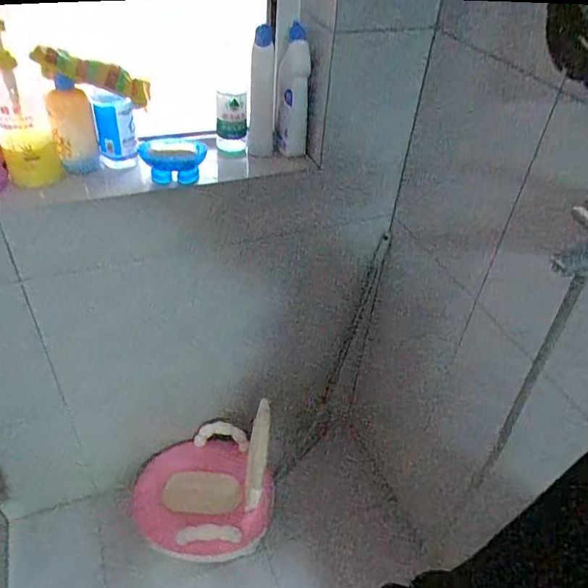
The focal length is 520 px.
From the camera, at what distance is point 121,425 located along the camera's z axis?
4.595 ft

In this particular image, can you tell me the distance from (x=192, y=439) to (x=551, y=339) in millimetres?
1074

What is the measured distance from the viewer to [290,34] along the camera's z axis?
1.083 meters

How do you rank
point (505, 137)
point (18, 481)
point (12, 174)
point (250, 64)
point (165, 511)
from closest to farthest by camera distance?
point (505, 137) < point (12, 174) < point (250, 64) < point (18, 481) < point (165, 511)

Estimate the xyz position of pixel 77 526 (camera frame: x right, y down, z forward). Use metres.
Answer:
(-0.570, 0.614, 1.376)

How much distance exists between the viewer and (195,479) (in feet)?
4.903

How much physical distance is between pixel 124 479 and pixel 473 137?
1278mm

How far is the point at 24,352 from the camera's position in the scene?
116.9 cm

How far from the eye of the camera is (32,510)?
4.364 feet

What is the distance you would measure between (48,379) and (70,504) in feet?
1.250

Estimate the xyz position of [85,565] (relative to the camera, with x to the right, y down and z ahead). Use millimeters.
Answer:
(-540, 703, 1350)

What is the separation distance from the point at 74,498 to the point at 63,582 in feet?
0.648

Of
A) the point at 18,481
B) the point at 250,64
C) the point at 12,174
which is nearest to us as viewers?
the point at 12,174

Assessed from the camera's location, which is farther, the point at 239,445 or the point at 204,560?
the point at 239,445

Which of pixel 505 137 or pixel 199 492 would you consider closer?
pixel 505 137

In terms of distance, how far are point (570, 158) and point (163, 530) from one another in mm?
1321

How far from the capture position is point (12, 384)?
120.2 centimetres

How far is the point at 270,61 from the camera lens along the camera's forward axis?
112.9 centimetres

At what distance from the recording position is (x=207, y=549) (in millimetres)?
1334

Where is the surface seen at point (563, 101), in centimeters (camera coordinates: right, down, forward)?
(32.0, -22.9, 62.0)

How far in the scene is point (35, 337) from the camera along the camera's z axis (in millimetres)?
1159

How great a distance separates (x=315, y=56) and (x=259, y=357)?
0.732 meters

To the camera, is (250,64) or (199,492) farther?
(199,492)
